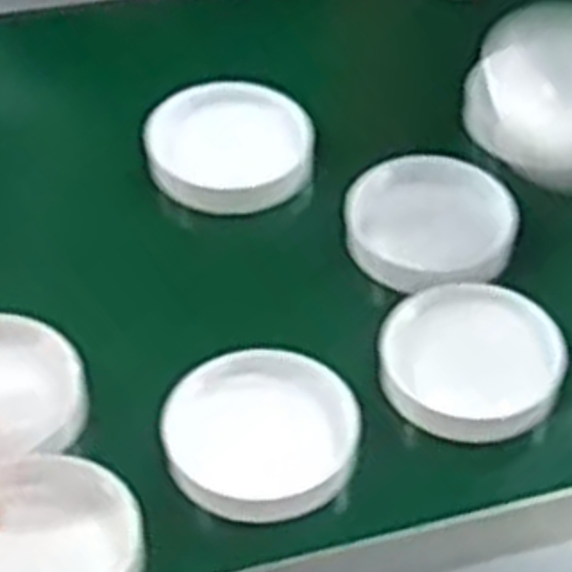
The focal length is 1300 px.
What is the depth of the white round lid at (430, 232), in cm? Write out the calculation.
Endpoints: (343, 223), (519, 223)
Physical size ≈ 8.4 cm
Size in pixels = 519 - 343 = 176 px
Distance from the camera = focal length * physical size / size in pixels = 1300 * 8.4 / 176 = 62.0 cm
